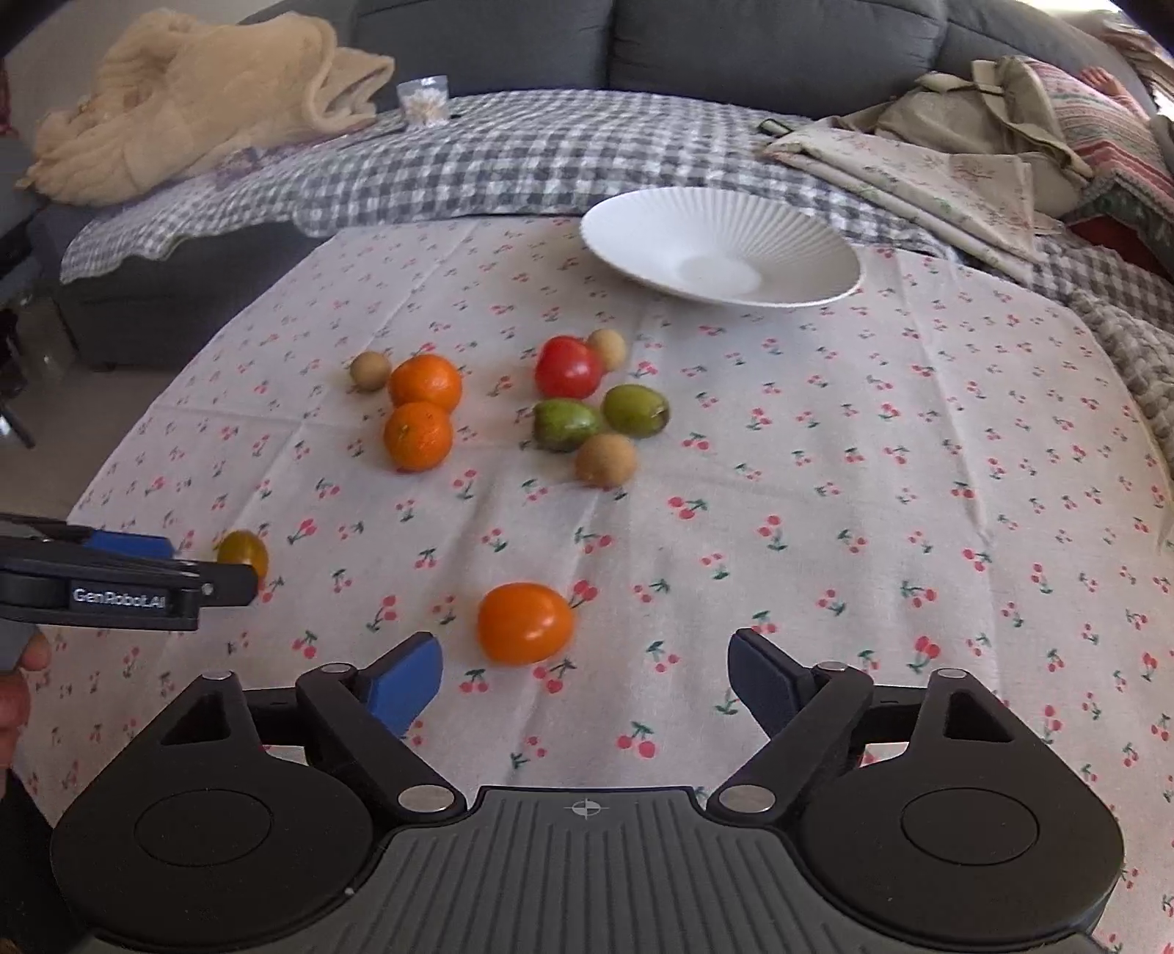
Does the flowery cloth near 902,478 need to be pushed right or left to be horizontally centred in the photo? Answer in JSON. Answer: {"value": "left"}
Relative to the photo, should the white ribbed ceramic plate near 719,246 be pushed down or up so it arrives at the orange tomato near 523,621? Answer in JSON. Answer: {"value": "down"}
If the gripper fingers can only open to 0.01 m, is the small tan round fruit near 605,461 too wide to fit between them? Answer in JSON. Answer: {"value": true}
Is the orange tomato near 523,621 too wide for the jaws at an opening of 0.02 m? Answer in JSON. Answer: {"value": true}
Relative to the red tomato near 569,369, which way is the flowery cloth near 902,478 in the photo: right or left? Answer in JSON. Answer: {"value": "right"}
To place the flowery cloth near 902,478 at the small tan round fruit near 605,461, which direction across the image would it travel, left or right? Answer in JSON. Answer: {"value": "left"}
